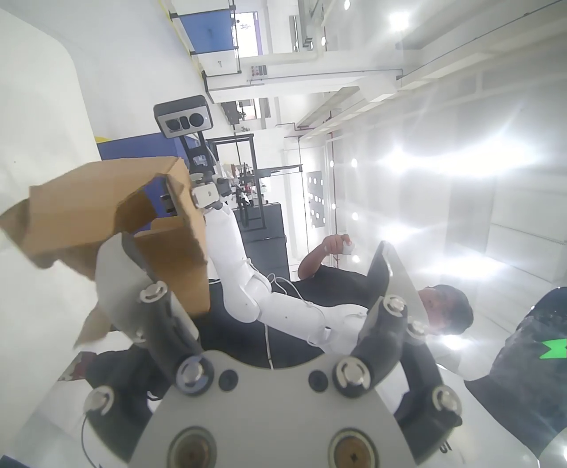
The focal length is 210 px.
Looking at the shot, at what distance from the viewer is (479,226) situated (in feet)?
12.920

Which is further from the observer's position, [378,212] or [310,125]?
[310,125]

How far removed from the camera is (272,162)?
279.45 inches

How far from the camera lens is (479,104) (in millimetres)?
3351

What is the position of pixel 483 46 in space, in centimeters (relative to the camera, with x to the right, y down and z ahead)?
(331.8, -299.6, 291.4)

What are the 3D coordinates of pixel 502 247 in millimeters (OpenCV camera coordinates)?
(4309, 257, 3733)

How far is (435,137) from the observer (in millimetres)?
4134

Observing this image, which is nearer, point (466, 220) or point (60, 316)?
point (60, 316)

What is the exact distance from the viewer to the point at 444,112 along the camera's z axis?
152.64 inches

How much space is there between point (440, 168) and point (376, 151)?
69.47 inches

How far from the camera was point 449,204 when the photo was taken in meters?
4.275

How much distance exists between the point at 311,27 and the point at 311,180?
3.986 meters

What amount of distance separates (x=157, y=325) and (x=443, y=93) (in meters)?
5.693

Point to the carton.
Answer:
(102, 204)

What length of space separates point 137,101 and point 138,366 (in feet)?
9.482

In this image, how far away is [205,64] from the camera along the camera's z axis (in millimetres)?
4707

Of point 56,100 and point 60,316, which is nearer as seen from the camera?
point 60,316

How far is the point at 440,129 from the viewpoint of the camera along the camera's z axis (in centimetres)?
401.3
